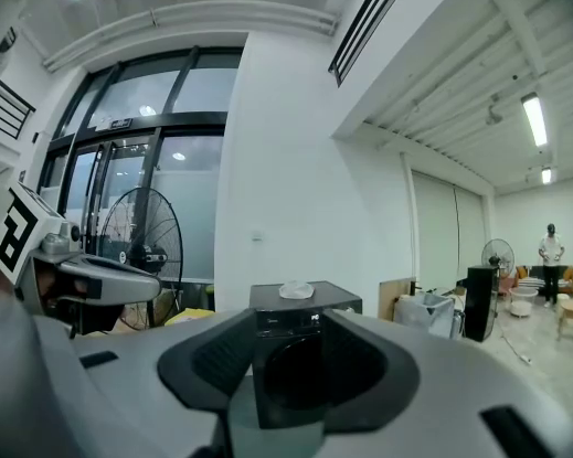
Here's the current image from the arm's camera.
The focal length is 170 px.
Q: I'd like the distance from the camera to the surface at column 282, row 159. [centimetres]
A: 160.6 centimetres
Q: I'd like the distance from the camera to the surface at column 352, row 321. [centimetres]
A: 8.7 centimetres
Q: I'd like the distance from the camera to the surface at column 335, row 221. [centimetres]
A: 164.6 centimetres
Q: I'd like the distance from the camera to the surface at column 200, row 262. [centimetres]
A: 164.3 centimetres
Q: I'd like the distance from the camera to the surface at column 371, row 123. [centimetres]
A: 177.8 centimetres
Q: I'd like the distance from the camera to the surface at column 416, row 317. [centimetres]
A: 132.6 centimetres
